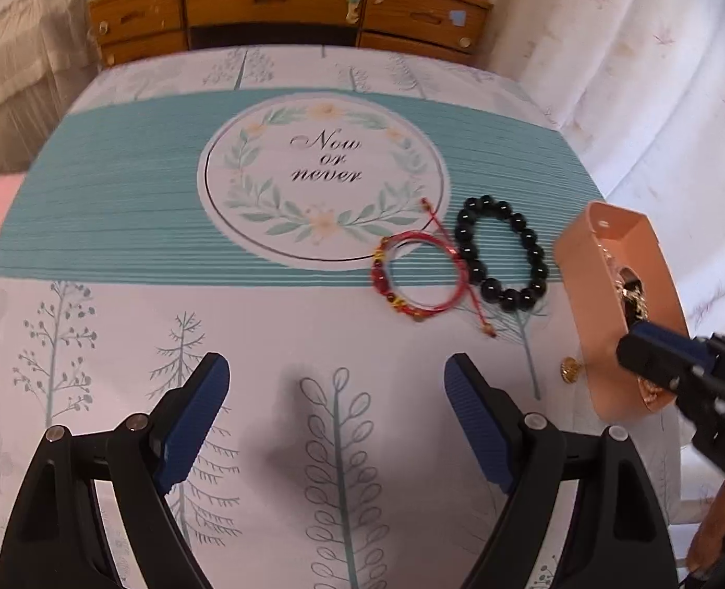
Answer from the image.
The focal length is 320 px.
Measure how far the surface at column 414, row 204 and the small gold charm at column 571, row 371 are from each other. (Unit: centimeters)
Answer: 17.2
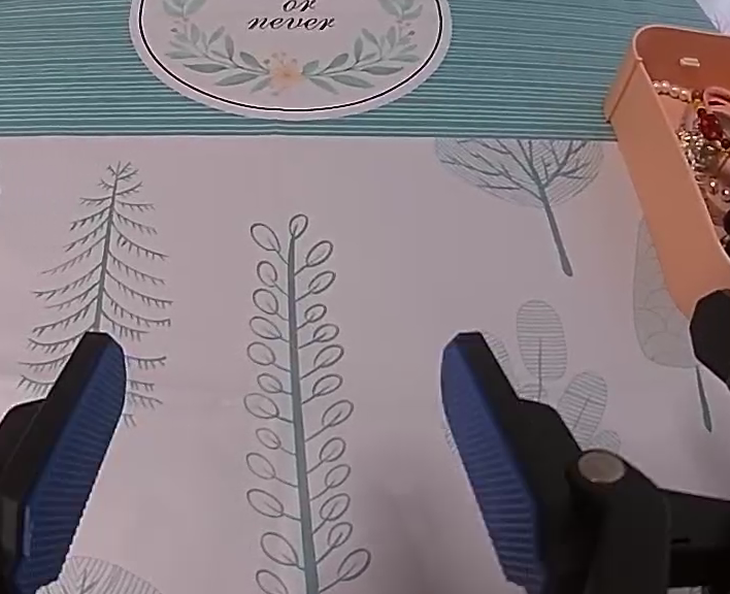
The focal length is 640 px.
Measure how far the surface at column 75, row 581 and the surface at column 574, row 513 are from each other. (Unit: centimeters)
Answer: 20.0
